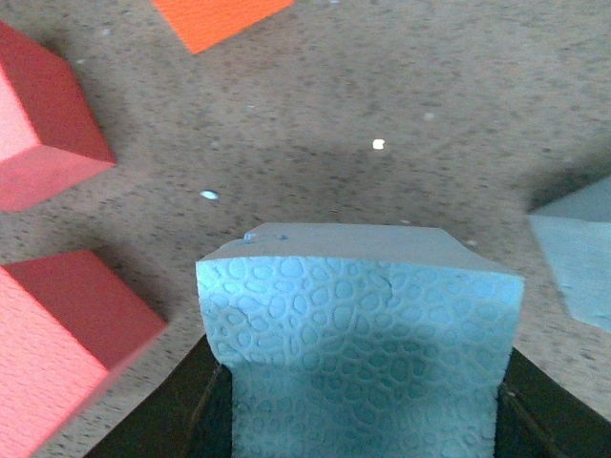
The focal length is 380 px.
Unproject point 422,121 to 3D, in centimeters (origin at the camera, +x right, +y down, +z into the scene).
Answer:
(6.0, -5.8, 19.4)

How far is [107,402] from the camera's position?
0.198 m

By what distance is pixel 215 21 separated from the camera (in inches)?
6.97

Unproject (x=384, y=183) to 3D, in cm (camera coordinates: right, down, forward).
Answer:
(4.1, -2.6, 19.5)

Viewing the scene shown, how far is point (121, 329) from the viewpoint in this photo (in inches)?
6.53

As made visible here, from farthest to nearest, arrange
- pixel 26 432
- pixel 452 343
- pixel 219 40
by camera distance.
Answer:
pixel 219 40 > pixel 26 432 > pixel 452 343

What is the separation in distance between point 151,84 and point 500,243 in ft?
0.650

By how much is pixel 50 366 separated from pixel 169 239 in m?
0.077

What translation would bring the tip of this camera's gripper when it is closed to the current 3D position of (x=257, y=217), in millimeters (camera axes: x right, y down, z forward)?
(-35, -27, 94)

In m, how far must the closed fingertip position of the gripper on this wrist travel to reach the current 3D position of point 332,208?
0.100

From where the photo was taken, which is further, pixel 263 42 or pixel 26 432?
pixel 263 42

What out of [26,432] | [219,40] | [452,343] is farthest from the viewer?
[219,40]

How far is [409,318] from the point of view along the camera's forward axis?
0.217 feet

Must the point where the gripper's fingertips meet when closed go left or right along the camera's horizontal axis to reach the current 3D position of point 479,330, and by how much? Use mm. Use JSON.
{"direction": "right", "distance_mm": 20}

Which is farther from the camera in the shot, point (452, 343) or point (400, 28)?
point (400, 28)

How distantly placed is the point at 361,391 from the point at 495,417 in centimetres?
2.7

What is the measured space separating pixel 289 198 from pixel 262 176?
1.8 cm

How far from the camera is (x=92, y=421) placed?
199mm

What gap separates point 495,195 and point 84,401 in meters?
0.206

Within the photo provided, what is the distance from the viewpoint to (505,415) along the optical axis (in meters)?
0.069

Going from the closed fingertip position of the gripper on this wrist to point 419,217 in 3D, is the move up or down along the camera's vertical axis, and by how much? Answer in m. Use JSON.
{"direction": "up", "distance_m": 0.027}

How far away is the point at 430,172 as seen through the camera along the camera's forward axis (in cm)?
19.5

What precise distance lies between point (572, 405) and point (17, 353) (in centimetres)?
17.0

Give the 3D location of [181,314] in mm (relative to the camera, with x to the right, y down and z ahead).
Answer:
(-63, 41, 195)

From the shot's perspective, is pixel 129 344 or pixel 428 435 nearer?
pixel 428 435

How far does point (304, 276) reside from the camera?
0.221 ft

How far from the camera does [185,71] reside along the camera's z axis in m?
0.195
